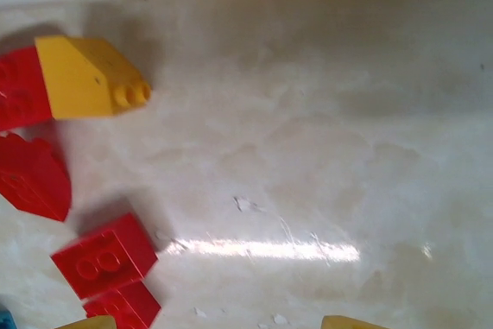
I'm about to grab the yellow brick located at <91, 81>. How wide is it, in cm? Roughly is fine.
It measures about 4 cm.
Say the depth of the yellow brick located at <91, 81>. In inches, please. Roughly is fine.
The yellow brick located at <91, 81> sits about 5 in away.
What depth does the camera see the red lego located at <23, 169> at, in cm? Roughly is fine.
Its depth is about 16 cm.
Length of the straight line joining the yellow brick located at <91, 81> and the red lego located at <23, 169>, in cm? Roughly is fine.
That's roughly 6 cm.
